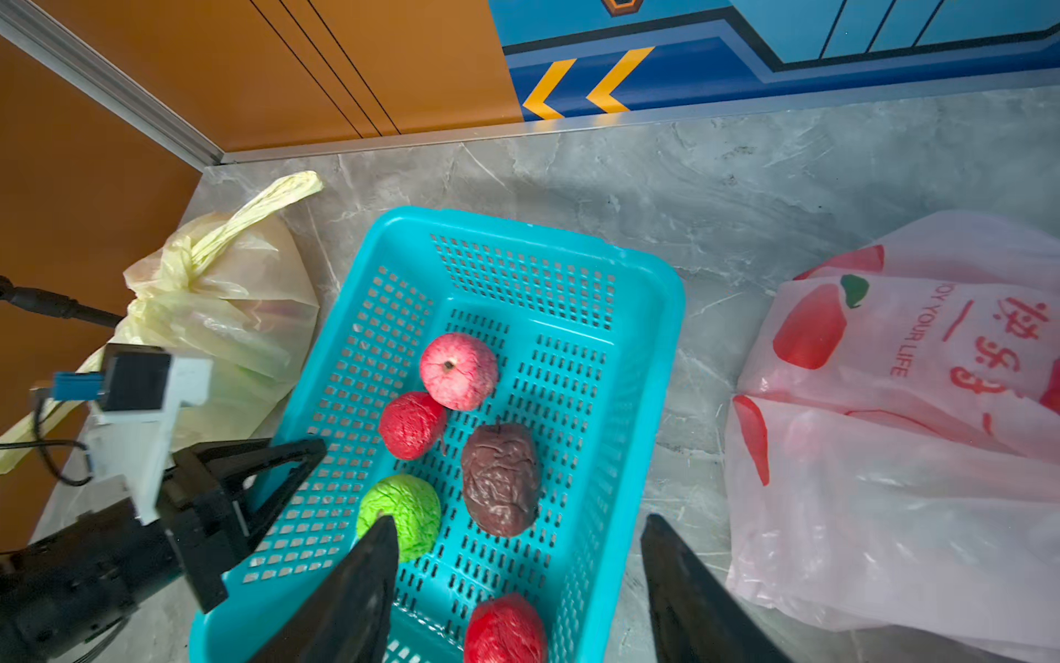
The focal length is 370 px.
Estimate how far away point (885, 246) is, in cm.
24.4
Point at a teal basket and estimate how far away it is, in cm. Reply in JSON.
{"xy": [572, 305], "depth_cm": 33.6}
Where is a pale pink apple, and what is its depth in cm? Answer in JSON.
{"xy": [458, 364], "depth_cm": 32.2}
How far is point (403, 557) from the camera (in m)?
0.299
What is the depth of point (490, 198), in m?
0.459
